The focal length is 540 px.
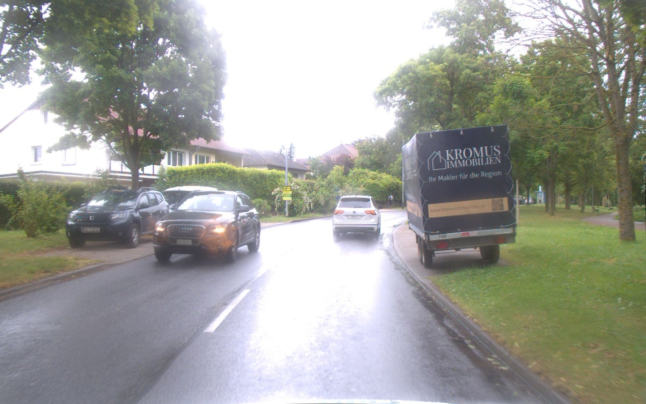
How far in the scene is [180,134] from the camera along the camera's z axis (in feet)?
68.2

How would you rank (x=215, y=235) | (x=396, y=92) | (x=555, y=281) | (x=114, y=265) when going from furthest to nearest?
(x=396, y=92)
(x=215, y=235)
(x=114, y=265)
(x=555, y=281)

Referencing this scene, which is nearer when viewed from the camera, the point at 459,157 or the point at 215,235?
the point at 459,157

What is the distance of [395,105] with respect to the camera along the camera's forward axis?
31.5 m

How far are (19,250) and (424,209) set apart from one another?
390 inches

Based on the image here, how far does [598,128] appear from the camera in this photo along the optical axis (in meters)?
14.1

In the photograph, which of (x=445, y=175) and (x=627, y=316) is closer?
(x=627, y=316)

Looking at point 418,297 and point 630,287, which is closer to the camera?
point 630,287

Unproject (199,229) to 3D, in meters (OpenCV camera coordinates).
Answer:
(-3.00, 0.69, 12.64)

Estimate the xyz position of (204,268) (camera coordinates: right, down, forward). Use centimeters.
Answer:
(-265, 142, 1159)

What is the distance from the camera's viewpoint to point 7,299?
307 inches

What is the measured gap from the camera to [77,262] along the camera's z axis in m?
11.1

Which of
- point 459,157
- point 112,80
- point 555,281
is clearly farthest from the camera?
point 112,80

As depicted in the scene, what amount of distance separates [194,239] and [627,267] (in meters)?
8.90

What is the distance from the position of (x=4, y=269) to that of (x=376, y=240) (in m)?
13.3

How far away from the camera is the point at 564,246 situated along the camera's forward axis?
43.4 feet

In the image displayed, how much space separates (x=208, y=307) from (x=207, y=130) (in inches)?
604

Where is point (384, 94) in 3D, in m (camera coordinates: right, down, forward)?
(3.09, -5.47, 29.79)

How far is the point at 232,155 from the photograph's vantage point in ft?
186

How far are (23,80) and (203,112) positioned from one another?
23.3 ft

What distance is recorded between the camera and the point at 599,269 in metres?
9.73

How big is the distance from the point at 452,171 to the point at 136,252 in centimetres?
838

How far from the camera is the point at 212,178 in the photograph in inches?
1409
